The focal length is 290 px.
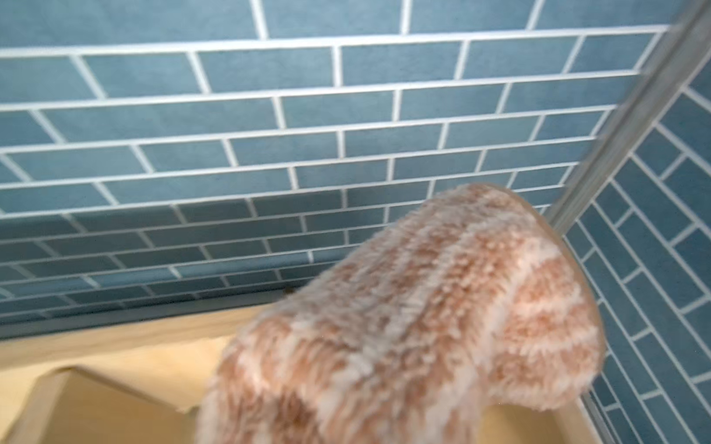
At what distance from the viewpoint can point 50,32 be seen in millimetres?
253

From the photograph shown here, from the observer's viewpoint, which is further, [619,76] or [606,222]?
[606,222]

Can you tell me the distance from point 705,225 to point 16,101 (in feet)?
2.308

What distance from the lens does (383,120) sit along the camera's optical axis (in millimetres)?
340

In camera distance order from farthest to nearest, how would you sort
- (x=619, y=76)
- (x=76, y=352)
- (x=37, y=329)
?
(x=37, y=329) > (x=619, y=76) > (x=76, y=352)

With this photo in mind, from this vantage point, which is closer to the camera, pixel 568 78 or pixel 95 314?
pixel 568 78

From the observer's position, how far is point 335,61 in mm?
290

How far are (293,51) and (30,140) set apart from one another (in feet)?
0.917

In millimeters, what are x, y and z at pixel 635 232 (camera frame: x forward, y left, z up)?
(392, -383, -14)

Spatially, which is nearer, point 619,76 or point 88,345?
point 88,345

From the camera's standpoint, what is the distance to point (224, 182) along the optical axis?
37.3 cm

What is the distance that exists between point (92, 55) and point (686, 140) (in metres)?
0.604

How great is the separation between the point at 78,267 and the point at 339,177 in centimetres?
40.5

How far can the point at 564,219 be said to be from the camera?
0.500 m

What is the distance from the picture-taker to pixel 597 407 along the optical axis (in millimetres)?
472

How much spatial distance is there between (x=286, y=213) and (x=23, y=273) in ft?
1.266

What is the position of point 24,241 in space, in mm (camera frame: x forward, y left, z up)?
(392, 429, -25)

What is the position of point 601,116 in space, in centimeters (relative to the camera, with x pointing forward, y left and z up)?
(38.6, -32.4, 12.8)

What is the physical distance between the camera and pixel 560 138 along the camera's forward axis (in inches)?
15.82

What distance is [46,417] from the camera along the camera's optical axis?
0.349ft

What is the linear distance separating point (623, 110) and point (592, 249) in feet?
0.656

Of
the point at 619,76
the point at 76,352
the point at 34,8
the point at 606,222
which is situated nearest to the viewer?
the point at 76,352

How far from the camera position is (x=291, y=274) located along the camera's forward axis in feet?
1.745
